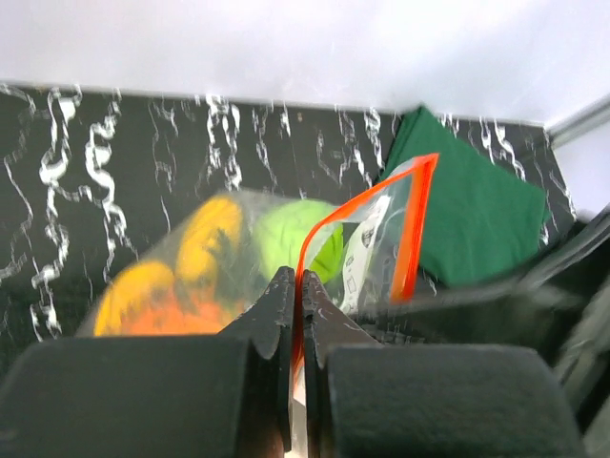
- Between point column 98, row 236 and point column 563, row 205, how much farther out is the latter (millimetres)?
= 275
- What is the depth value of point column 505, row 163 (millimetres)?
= 610
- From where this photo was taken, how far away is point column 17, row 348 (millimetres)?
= 309
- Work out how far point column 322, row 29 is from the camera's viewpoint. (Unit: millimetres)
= 372
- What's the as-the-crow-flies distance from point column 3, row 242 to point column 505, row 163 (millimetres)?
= 675
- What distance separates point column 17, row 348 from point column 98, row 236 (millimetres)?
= 114
